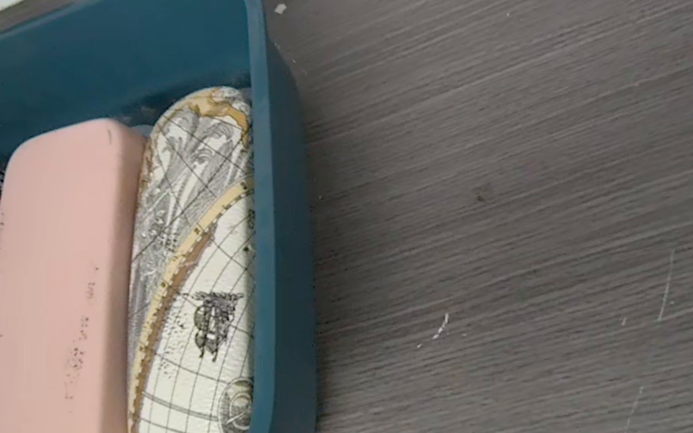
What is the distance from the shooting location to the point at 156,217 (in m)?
0.24

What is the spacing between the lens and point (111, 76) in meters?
0.34

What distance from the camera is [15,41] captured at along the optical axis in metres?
0.32

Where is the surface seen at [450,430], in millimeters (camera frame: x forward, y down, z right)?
(235, 84, 44)

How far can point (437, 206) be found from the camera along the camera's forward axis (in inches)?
10.78

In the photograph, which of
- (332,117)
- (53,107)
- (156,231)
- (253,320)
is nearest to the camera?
(253,320)

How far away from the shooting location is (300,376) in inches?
8.93

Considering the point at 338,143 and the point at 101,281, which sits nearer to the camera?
the point at 101,281

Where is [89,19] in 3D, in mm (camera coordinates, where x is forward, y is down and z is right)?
(312, -93, -129)

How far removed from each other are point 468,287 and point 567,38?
12.6 cm

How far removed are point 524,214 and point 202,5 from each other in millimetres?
185

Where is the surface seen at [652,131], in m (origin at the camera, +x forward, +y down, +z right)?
(0.243, -0.034, 0.135)

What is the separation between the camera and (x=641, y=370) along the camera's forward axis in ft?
0.70

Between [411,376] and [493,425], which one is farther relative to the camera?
[411,376]

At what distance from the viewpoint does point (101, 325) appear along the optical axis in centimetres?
23.5

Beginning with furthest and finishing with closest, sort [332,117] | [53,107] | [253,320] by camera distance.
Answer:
1. [53,107]
2. [332,117]
3. [253,320]

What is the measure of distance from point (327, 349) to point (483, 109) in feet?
0.43

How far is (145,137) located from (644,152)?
0.731 feet

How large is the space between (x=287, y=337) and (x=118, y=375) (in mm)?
70

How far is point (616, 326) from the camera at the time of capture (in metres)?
0.22

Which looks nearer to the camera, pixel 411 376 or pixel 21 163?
pixel 411 376

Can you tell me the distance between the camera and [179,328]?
218mm

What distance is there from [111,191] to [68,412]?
0.274 ft
